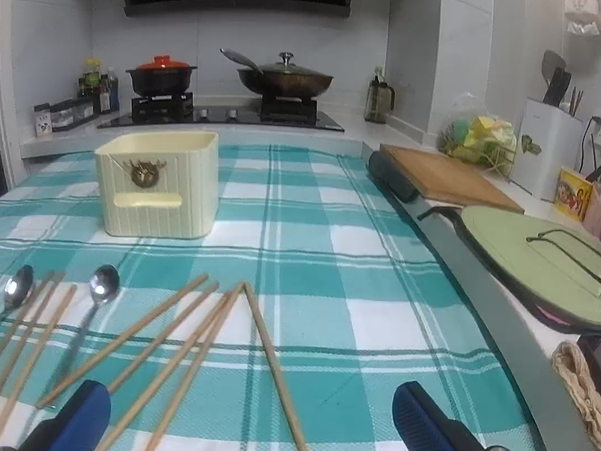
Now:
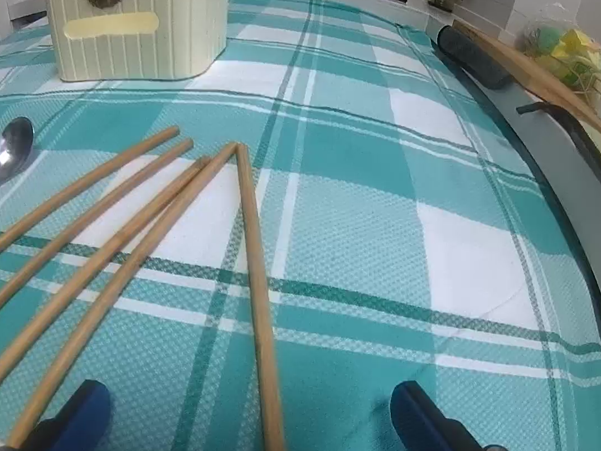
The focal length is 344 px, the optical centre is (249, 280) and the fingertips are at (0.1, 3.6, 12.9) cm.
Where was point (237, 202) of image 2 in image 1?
[250, 314]
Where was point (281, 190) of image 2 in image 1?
[271, 305]
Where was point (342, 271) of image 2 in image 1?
[308, 338]
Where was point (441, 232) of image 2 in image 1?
[362, 312]
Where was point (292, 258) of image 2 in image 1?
[282, 336]
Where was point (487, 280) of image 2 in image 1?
[391, 330]
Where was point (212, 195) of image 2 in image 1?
[236, 311]
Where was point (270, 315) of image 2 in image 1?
[277, 361]
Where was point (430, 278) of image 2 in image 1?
[355, 336]
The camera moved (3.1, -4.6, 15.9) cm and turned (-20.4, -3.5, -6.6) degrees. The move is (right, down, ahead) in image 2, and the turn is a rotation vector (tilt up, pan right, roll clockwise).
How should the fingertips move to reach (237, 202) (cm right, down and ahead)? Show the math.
Match in image 1: (250, 314)
Lens distortion: small
With the camera's turn undone = (250, 314) rotated by (20.4, 3.5, 6.6) degrees = (275, 191)
Parallax in x = 275 - 237 = 38 px
Pixels from centre = 275 - 249 = 26 px
Depth = (focal length · move right - pixels from centre · move ahead) / parallax = (344 · 3.1 - 26 · 15.9) / 38 = (1066.4 - 413.4) / 38 = 653 / 38 = 17.2 cm
Right of the camera = (x - centre x) · depth / focal length = (237 - 249) · 17.2 / 344 = -0.6 cm
Down from the camera = (y - centre y) · depth / focal length = (202 - 280) · 17.2 / 344 = -3.9 cm
From the fingertips = (right, down, depth) - fingertips = (-0.6, -3.9, 17.2) - (0.1, 3.6, 12.9) = (-0.7, -7.5, 4.3) cm
Between the fingers? no
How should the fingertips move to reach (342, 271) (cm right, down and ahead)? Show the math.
Match in image 1: (308, 338)
Lens distortion: too large to triangulate
Depth ≈ 15.4 cm
Right of the camera = (x - centre x) · depth / focal length = (342 - 249) · 15.4 / 344 = 4.2 cm
Down from the camera = (y - centre y) · depth / focal length = (271 - 280) · 15.4 / 344 = -0.4 cm
From the fingertips = (right, down, depth) - fingertips = (4.2, -0.4, 15.4) - (0.1, 3.6, 12.9) = (4.1, -4.0, 2.5) cm
Between the fingers? no
